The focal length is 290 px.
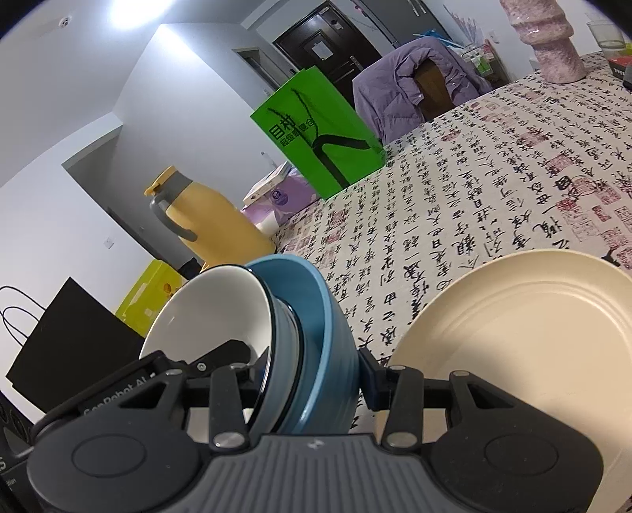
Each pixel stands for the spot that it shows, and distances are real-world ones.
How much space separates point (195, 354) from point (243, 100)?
3008mm

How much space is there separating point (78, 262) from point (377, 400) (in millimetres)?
2946

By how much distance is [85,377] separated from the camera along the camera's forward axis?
1.334 ft

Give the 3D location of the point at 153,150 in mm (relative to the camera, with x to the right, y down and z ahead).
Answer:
(-1993, -1654, 2922)

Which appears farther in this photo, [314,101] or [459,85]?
[459,85]

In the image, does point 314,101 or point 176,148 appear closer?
point 314,101

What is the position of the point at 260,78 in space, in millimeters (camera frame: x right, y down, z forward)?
(-688, -2529, 2905)

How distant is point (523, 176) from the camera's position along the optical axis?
0.284 meters

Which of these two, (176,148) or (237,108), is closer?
(237,108)

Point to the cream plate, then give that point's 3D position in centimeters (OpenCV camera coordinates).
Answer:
(525,327), at (15.7, 3.2, 17.8)

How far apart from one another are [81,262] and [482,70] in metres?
3.542

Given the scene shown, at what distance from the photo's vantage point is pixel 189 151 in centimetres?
288.9

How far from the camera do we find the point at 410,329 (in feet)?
0.701

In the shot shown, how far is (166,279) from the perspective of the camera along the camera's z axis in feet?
2.211

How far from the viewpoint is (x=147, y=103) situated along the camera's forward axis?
2.479m

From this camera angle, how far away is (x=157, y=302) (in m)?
0.622

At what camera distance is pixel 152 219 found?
369.1 centimetres

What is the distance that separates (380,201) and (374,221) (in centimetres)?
6.3
